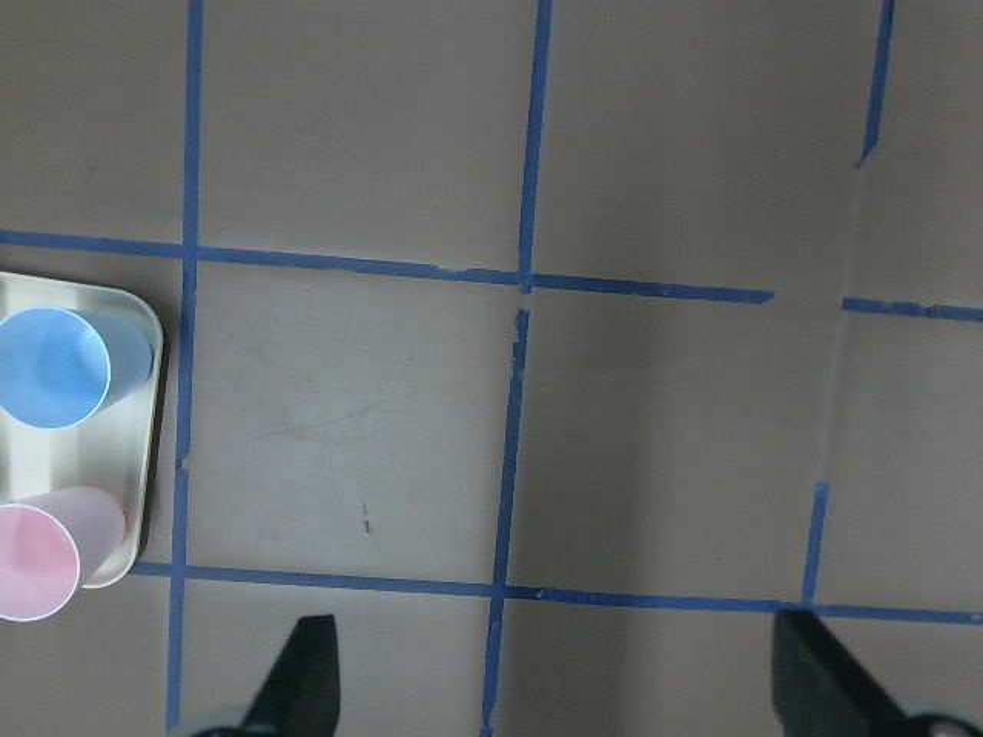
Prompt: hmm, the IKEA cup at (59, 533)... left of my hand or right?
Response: Left

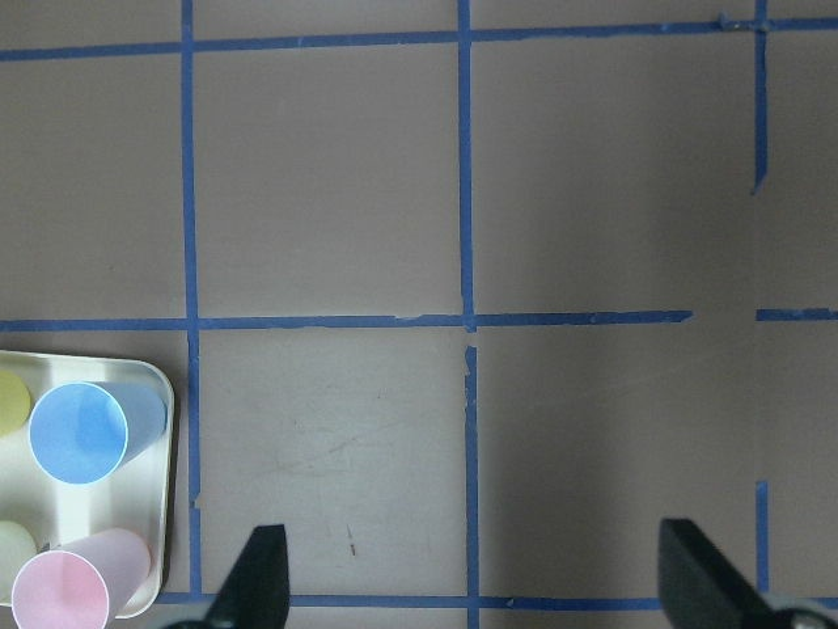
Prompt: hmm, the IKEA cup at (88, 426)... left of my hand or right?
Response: Left

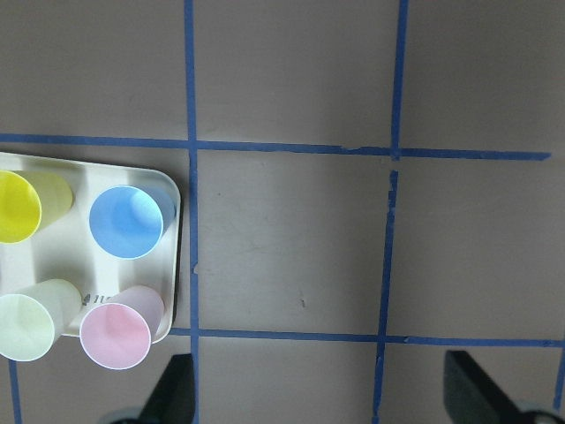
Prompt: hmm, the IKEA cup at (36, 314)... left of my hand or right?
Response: Left

